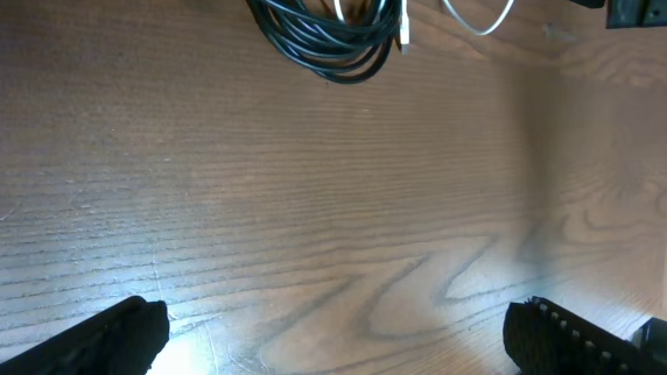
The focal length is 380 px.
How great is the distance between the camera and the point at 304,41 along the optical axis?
0.241 metres

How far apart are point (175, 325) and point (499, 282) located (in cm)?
33.7

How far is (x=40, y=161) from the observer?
180 millimetres

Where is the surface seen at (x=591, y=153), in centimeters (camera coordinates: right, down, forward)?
(36.3, -4.8, 52.3)

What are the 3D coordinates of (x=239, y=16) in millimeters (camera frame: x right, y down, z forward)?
(-56, -103, 227)

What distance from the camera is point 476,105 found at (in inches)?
14.33

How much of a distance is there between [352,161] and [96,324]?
0.222 m

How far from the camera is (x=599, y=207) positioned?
55.6 centimetres

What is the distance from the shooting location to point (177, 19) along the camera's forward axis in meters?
0.208

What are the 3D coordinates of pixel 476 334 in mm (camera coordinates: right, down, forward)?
(152, 156, 399)

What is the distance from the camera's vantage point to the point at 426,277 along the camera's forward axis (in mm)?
344

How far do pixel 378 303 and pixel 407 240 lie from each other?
0.058 m

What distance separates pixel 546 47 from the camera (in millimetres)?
429

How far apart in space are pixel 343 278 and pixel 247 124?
0.446 ft

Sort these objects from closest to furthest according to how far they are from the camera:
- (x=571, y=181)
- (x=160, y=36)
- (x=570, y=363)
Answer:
(x=570, y=363) → (x=160, y=36) → (x=571, y=181)

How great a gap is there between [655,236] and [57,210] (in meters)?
0.937

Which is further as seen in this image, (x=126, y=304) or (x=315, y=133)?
(x=315, y=133)

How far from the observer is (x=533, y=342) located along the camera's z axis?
0.288ft

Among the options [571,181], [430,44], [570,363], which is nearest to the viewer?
[570,363]

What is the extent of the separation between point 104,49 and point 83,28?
1.2cm

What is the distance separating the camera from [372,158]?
0.296m

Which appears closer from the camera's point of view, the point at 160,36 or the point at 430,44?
the point at 160,36

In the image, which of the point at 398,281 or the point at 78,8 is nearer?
the point at 78,8
